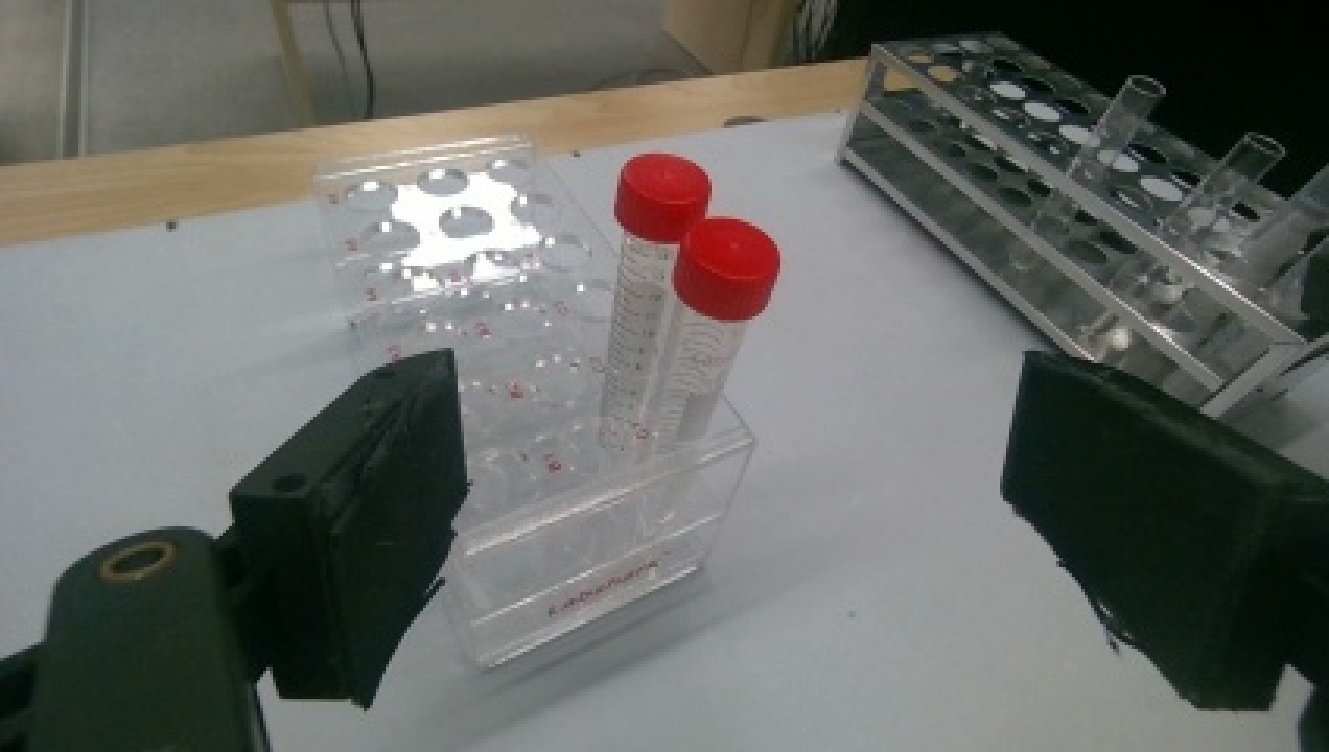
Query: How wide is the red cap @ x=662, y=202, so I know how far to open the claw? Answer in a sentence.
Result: From the image, the width of the red cap @ x=662, y=202 is estimated at 0.020 meters.
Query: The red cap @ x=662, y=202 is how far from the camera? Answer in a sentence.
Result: The red cap @ x=662, y=202 lies at roughly 0.147 meters from the camera.
